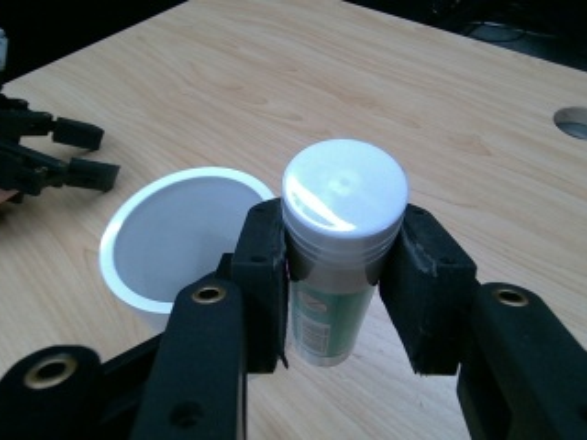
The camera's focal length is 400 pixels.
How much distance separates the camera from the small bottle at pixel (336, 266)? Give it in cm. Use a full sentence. From the lens, the small bottle at pixel (336, 266) is about 8.5 centimetres away.
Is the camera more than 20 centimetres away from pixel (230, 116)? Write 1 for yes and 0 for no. 1
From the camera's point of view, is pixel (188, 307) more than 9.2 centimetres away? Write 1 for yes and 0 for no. 0
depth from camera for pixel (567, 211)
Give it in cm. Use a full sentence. Pixel (567, 211) appears at a camera distance of 29.3 centimetres.
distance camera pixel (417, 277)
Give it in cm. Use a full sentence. Relative to the camera, pixel (417, 277) sits at a depth of 8.0 centimetres.
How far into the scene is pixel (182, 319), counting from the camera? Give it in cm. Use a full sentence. Relative to the camera, pixel (182, 319) sits at a depth of 6.5 centimetres.
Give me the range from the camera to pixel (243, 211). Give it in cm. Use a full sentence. By my estimate, pixel (243, 211) is 22.3 centimetres from the camera.
